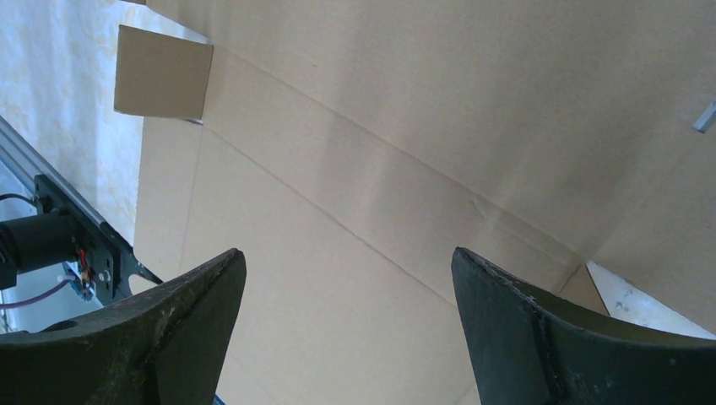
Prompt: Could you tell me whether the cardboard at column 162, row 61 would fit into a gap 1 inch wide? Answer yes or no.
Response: No

